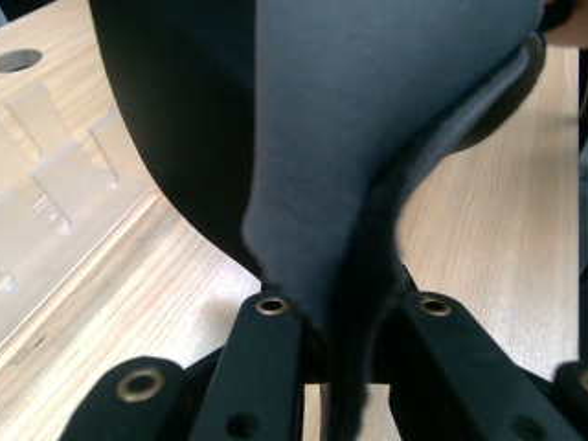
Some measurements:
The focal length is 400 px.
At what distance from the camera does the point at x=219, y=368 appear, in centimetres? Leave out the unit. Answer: 6.0
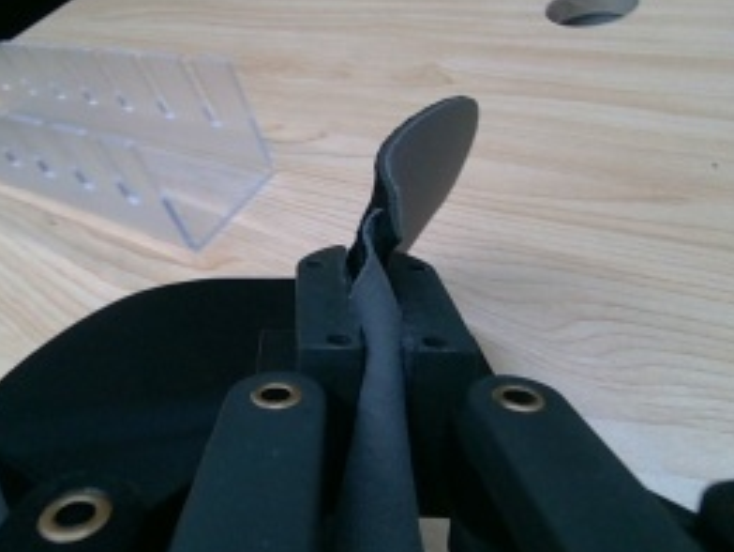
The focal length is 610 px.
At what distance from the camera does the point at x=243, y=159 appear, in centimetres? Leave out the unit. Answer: 32.6
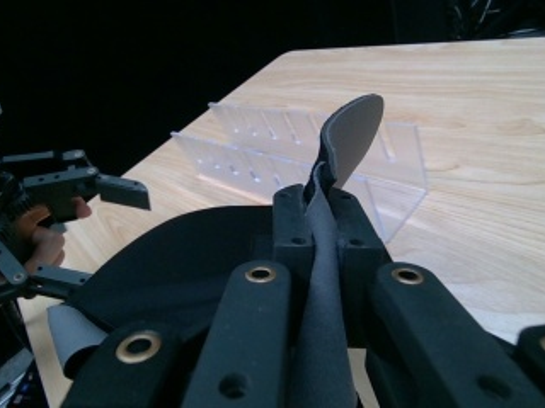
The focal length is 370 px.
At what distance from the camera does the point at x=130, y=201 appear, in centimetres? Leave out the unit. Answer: 24.8
